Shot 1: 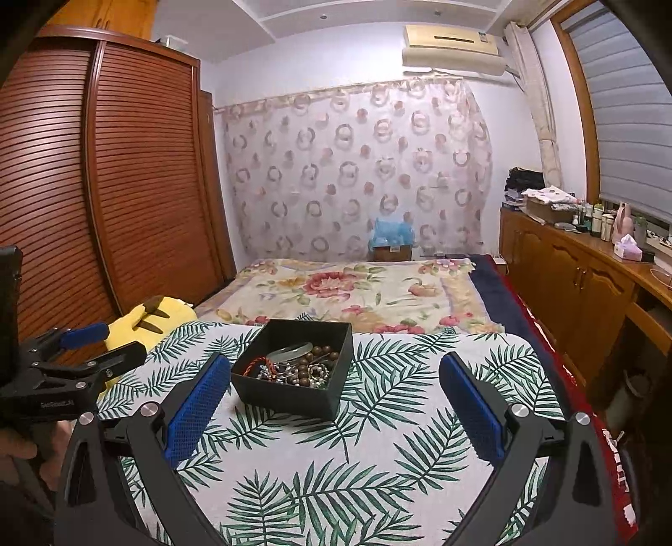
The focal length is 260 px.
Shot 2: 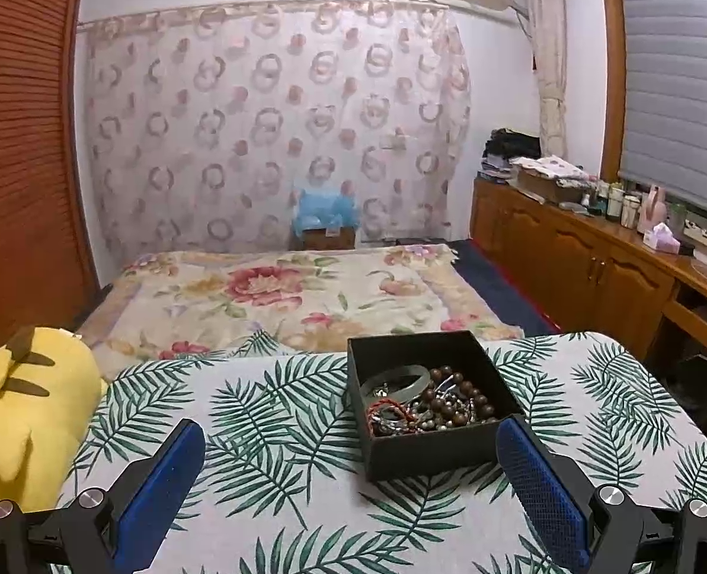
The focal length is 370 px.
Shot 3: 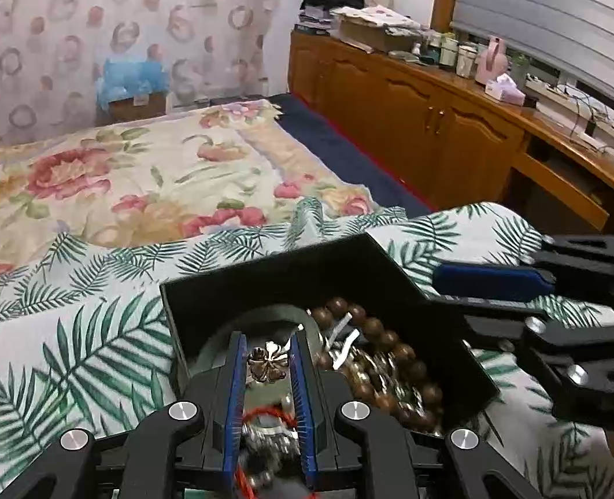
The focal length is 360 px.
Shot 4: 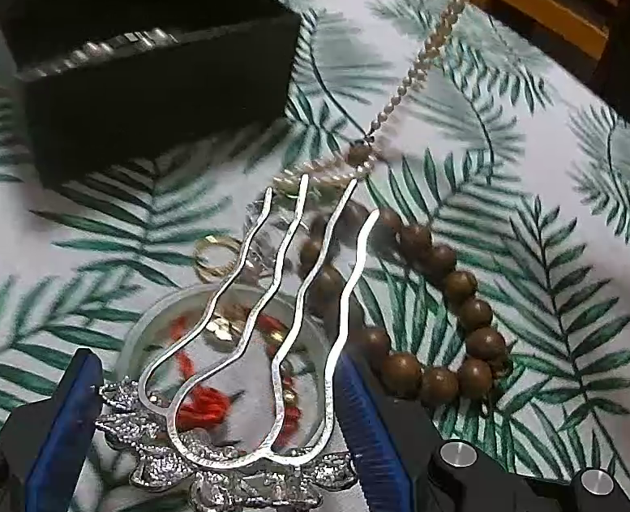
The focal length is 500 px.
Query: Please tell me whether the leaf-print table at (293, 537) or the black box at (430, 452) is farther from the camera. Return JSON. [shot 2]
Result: {"value": "black box"}
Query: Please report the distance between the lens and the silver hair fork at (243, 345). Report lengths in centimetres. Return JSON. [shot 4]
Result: {"value_cm": 15.7}
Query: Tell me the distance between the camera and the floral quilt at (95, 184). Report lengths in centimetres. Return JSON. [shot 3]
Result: {"value_cm": 80.0}
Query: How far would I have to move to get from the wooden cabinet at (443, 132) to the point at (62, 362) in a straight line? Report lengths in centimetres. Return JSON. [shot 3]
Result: {"value_cm": 145.8}
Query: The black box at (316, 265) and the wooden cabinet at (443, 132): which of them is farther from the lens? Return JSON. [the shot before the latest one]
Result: {"value": "wooden cabinet"}
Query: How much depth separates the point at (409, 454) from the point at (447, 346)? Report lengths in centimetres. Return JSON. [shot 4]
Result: {"value_cm": 10.0}
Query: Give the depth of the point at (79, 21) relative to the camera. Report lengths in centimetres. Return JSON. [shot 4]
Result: {"value_cm": 24.3}
